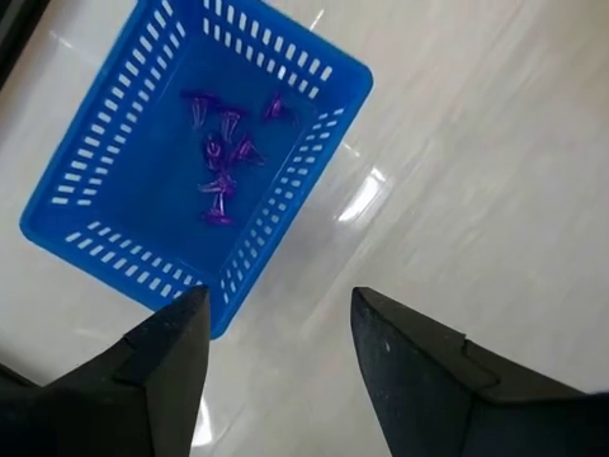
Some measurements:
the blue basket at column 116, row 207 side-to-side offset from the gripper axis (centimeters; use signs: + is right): -8.8
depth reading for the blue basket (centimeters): 24.7
